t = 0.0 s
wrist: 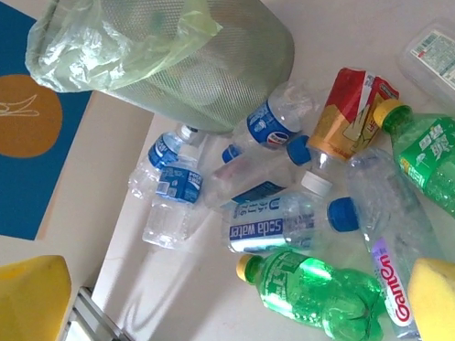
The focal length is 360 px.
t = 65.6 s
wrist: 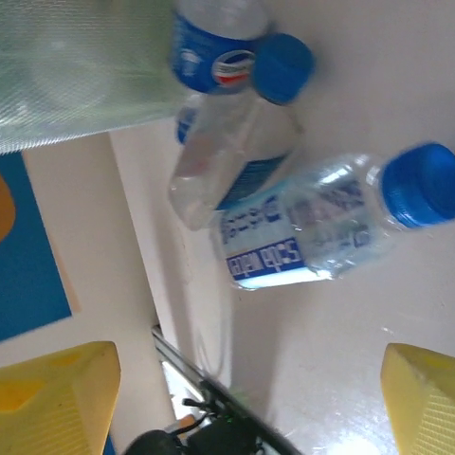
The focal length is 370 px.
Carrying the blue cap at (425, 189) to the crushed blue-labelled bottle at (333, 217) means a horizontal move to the left in the frame.
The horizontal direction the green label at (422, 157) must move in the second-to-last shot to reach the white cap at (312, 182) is left.
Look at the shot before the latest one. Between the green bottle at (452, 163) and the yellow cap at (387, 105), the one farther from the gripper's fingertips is the yellow cap.
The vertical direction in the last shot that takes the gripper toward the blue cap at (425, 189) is up.
